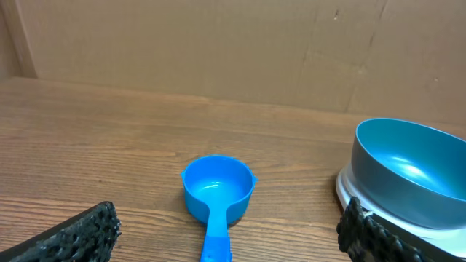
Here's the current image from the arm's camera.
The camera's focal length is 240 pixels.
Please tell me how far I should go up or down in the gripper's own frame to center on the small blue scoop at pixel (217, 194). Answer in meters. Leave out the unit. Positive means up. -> -0.146
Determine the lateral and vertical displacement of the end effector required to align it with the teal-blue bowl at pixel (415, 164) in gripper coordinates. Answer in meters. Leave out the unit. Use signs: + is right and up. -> (0.272, -0.126)
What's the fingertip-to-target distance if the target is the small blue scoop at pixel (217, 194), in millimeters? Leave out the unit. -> 232
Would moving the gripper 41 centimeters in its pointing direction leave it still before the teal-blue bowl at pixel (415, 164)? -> No
